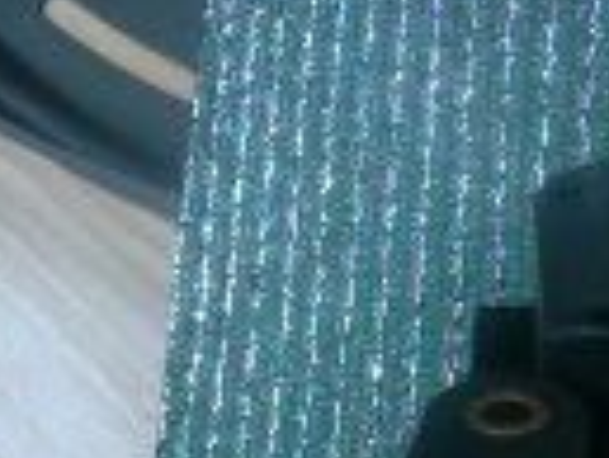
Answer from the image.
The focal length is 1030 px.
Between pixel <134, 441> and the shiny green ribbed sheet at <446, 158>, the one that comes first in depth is the shiny green ribbed sheet at <446, 158>.
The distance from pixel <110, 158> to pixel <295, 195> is 10.0 centimetres.
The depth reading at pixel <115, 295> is 24.5 centimetres.
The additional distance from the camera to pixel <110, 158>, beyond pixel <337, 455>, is 10.6 centimetres.
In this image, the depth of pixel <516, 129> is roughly 12.6 centimetres.
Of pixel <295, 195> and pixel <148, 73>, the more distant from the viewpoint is pixel <148, 73>.
